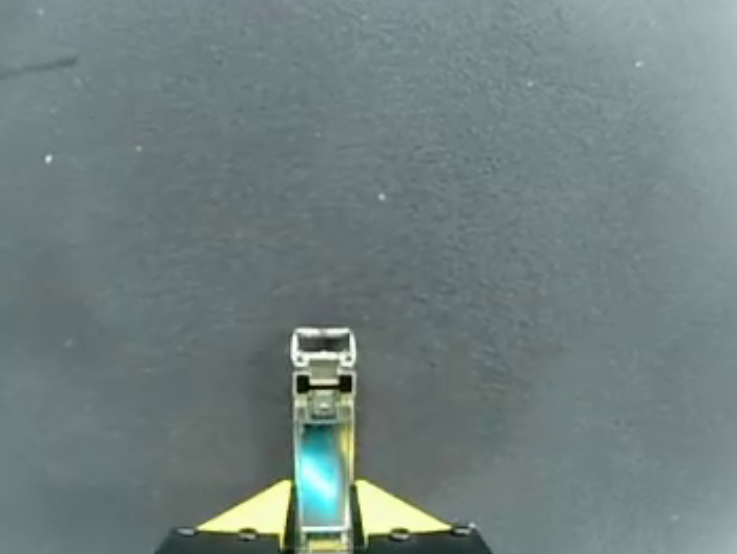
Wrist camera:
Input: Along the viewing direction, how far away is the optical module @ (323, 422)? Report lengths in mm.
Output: 98 mm.
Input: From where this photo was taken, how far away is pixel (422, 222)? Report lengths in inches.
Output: 4.2 in.
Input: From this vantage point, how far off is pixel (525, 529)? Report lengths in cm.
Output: 10.6 cm.
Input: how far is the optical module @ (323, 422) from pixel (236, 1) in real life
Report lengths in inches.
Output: 4.6 in.
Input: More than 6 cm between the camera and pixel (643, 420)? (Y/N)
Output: Y.
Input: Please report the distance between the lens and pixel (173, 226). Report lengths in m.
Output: 0.099 m.
